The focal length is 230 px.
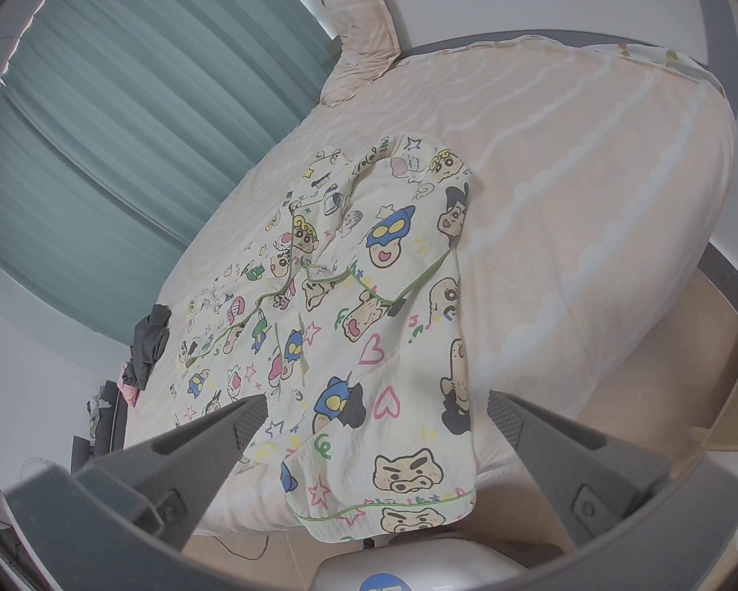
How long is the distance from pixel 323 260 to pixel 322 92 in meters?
1.06

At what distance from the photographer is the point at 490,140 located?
207 mm

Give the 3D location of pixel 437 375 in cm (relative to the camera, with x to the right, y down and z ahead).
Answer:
(4.4, 5.1, 14.1)

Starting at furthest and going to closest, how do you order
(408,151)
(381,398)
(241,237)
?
1. (241,237)
2. (408,151)
3. (381,398)

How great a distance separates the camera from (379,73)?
2.101 ft

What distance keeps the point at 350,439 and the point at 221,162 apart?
5.676 feet

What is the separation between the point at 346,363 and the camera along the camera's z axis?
0.18 meters

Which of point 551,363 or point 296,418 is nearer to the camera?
point 551,363

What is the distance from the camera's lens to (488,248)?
0.16m

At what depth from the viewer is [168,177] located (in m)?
1.13

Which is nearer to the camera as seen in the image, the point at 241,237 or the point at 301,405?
the point at 301,405

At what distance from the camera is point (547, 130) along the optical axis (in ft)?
0.56

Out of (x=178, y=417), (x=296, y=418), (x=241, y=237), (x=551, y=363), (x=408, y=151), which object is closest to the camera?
(x=551, y=363)

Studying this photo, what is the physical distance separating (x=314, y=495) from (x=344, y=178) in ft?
1.09

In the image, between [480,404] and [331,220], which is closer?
[480,404]

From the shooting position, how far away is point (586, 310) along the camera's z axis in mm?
110

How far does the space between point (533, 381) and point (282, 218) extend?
40.8cm

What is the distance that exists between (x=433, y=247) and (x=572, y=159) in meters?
0.16

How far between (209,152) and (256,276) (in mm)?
1467

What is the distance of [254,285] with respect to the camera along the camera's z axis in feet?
1.12

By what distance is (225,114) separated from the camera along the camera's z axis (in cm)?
104.6

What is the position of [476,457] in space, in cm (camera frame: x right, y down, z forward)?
(6.8, 10.4, 12.4)

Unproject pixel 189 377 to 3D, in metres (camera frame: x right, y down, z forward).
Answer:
(-0.309, 0.144, 0.331)
